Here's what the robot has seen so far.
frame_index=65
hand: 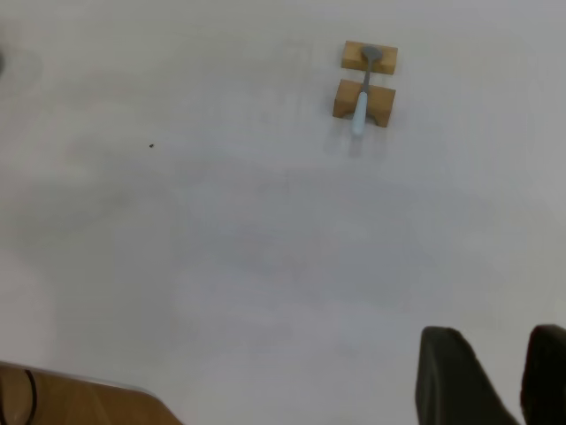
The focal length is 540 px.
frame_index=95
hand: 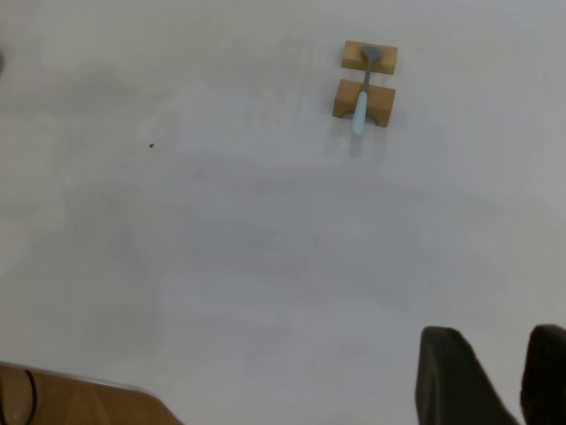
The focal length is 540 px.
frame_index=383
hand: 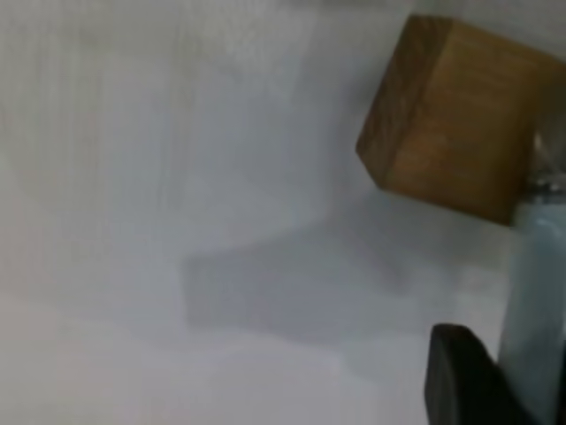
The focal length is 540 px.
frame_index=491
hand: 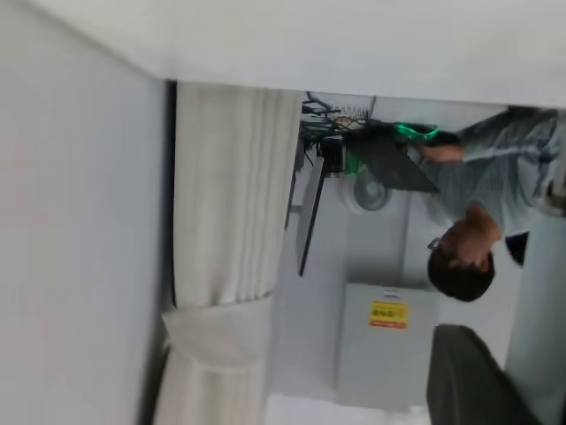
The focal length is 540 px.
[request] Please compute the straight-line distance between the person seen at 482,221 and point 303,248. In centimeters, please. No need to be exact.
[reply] 61 centimeters
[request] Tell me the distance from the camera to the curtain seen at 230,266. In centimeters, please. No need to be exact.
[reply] 83 centimeters
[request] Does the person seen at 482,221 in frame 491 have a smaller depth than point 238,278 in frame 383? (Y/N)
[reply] N
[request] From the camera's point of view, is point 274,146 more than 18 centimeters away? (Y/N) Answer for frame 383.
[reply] N
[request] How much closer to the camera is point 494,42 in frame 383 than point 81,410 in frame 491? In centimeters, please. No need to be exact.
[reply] 54 centimeters
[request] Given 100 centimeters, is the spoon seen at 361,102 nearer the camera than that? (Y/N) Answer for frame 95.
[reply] Y
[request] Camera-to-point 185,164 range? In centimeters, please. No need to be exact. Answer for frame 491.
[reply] 79 centimeters
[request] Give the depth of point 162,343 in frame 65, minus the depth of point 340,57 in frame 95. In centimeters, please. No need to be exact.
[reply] -16 centimeters
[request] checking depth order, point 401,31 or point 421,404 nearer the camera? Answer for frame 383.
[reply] Point 401,31
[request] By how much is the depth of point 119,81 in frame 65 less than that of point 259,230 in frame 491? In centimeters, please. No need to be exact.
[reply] 24 centimeters
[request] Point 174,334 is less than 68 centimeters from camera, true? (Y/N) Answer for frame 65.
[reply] Y
